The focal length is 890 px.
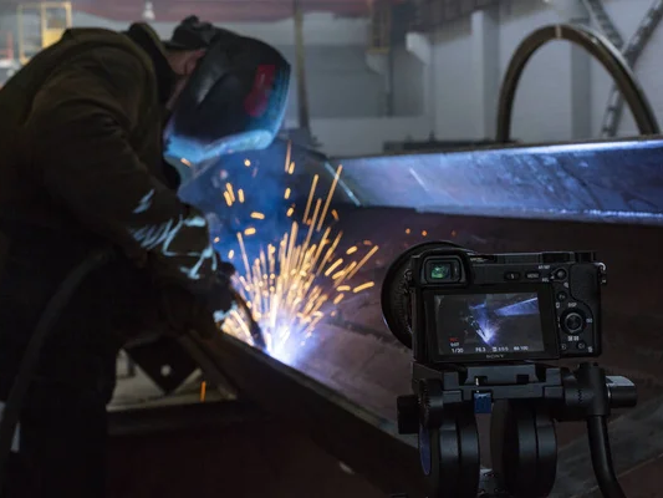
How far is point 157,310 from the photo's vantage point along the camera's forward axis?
2.36 meters

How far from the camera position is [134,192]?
2059 millimetres

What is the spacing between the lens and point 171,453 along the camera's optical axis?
2287 millimetres

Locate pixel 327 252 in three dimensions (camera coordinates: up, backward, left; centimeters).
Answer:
(-1, -264, 1)

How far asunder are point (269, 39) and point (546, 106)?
2.07m

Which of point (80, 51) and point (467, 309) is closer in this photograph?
point (467, 309)

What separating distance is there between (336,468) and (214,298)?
1.79 ft

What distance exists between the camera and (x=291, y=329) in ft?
8.17

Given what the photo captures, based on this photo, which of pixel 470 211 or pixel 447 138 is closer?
pixel 470 211

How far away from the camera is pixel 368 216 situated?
8.85 feet

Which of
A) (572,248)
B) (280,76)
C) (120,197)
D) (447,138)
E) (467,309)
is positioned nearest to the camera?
(467,309)

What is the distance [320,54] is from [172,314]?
15.9 feet

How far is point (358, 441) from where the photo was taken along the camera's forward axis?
1.32 metres

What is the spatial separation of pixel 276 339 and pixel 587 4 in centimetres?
239

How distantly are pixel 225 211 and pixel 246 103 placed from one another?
2.68 feet

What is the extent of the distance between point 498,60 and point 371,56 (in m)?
1.59

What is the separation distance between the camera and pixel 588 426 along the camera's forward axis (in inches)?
31.8

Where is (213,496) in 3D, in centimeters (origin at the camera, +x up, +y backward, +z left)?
(-64, -231, 31)

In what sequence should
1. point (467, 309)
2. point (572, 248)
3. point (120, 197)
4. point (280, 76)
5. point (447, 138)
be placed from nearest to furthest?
1. point (467, 309)
2. point (572, 248)
3. point (120, 197)
4. point (280, 76)
5. point (447, 138)

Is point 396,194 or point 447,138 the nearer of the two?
point 396,194

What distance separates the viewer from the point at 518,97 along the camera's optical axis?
5.17m

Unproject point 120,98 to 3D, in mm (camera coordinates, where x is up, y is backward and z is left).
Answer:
(349, -2073, 492)

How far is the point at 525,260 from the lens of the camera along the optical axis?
31.8 inches
